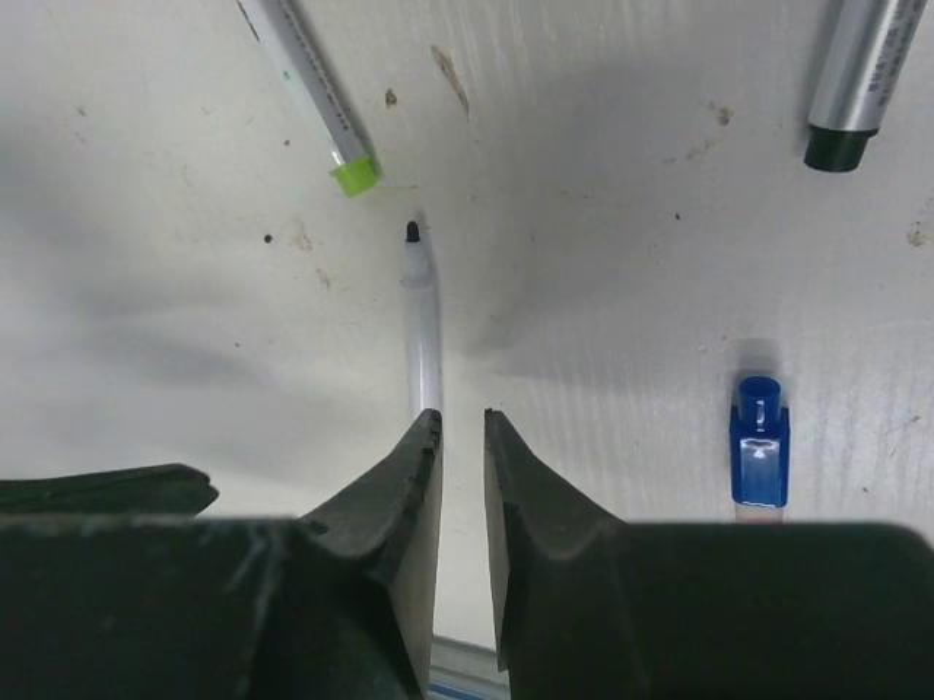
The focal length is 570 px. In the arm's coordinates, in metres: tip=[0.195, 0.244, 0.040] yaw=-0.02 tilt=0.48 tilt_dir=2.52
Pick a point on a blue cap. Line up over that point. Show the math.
Blue cap: at (761, 426)
Spot straight below the gripper: (495, 373)
Gap right in the image ≈ 0.070 m
Gap up in the image ≈ 0.012 m, after correcting for the viewing angle (in raw pixels, the point is below the landing spot)
Image right, in the arm's axes = (cos(yaw), sin(yaw)) = (cos(-0.02), sin(-0.02)) = (1.000, -0.020)
Image up, in the arm's axes = (-sin(yaw), cos(yaw)) = (0.020, 1.000)
Move = gap right · image right + gap up · image up = 0.070 · (1.000, -0.020) + 0.012 · (0.020, 1.000) = (0.070, 0.011) m
Goal = tip + move = (0.195, 0.244) + (0.070, 0.011) = (0.265, 0.255) m
Length of the move = √(0.070² + 0.011²) = 0.071 m
Lined up before moving (within 0.02 m)? 0.071 ≥ 0.02, so no
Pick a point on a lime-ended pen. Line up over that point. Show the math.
Lime-ended pen: at (273, 21)
Spot straight below the gripper: (495, 373)
Gap right in the image ≈ -0.050 m
Gap up in the image ≈ 0.089 m
Image right, in the arm's axes = (cos(yaw), sin(yaw)) = (cos(-0.02), sin(-0.02)) = (1.000, -0.020)
Image up, in the arm's axes = (-sin(yaw), cos(yaw)) = (0.020, 1.000)
Move = gap right · image right + gap up · image up = -0.050 · (1.000, -0.020) + 0.089 · (0.020, 1.000) = (-0.048, 0.090) m
Goal = tip + move = (0.195, 0.244) + (-0.048, 0.090) = (0.147, 0.334) m
Length of the move = √((-0.048)² + 0.090²) = 0.102 m
Lined up before moving (within 0.02 m)? 0.102 ≥ 0.02, so no
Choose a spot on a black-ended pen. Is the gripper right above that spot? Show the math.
Black-ended pen: at (873, 32)
Spot straight below the gripper: (495, 373)
Gap right in the image ≈ 0.063 m
Gap up in the image ≈ 0.091 m
Image right, in the arm's axes = (cos(yaw), sin(yaw)) = (cos(-0.02), sin(-0.02)) = (1.000, -0.020)
Image up, in the arm's axes = (-sin(yaw), cos(yaw)) = (0.020, 1.000)
Move = gap right · image right + gap up · image up = 0.063 · (1.000, -0.020) + 0.091 · (0.020, 1.000) = (0.065, 0.090) m
Goal = tip + move = (0.195, 0.244) + (0.065, 0.090) = (0.260, 0.334) m
Length of the move = √(0.065² + 0.090²) = 0.111 m
Lined up (within 0.02 m)? 0.111 ≥ 0.02, so no
